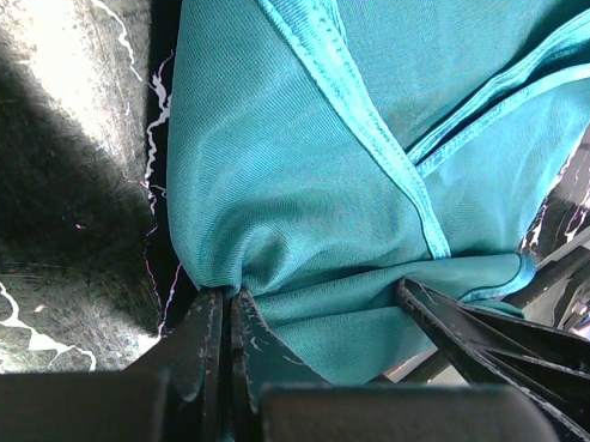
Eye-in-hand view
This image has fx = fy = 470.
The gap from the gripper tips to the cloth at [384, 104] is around eighty-one millimetres.
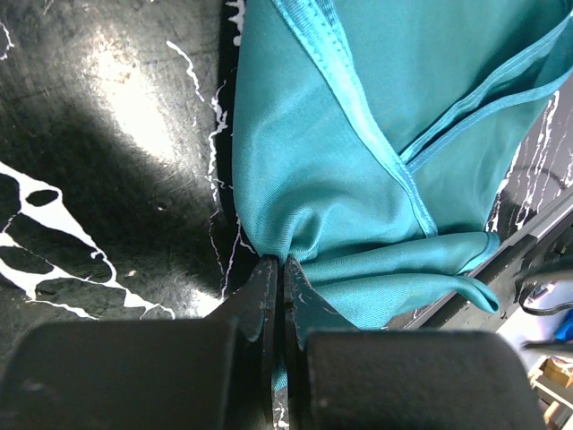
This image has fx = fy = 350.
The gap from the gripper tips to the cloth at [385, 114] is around eighty-one millimetres.
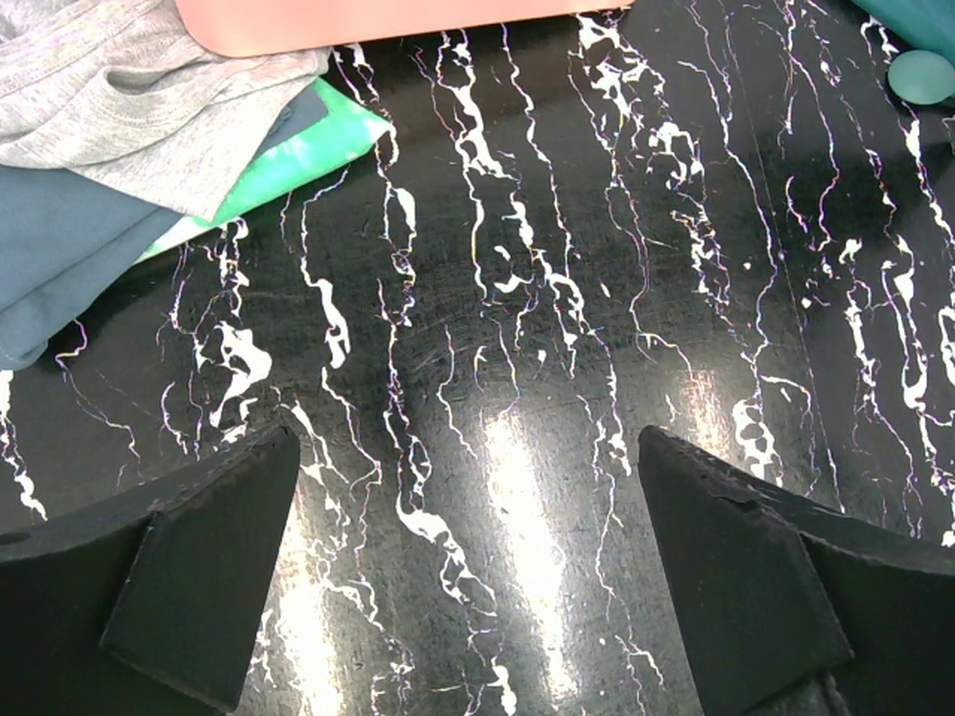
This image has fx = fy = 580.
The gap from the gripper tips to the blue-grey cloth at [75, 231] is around two hundred fifty-four millimetres.
